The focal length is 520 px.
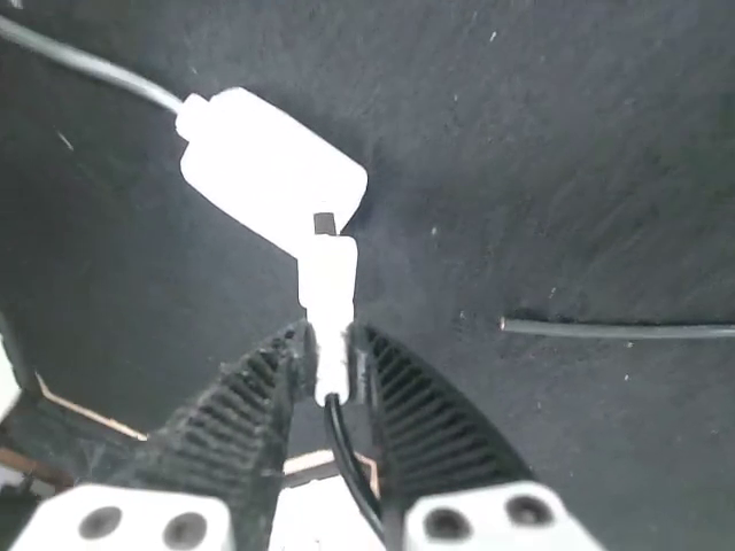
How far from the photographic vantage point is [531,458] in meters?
0.231

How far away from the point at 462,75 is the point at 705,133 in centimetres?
7.5

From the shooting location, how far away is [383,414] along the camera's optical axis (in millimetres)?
97

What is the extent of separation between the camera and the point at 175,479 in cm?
8.2

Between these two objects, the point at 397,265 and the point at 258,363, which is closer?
the point at 258,363

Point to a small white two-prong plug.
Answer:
[327,281]

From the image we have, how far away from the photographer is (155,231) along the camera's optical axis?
0.592 ft

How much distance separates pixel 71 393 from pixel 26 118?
0.120 meters

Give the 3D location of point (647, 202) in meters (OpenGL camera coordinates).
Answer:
(0.090, 0.021, -0.166)

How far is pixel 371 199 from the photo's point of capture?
170mm

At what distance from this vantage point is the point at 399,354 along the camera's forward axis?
0.387 feet

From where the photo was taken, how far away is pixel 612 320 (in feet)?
0.624

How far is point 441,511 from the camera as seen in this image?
0.075 m

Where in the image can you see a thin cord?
(620,331)

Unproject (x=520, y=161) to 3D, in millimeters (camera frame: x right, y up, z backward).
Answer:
(49, 33, -161)

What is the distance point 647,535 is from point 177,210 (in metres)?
0.265

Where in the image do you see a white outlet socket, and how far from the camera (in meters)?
(270, 167), 0.150 meters

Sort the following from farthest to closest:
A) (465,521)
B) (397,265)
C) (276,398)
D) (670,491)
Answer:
(670,491) > (397,265) > (276,398) > (465,521)

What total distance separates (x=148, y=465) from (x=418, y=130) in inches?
4.56

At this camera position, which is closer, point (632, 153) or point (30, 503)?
point (632, 153)
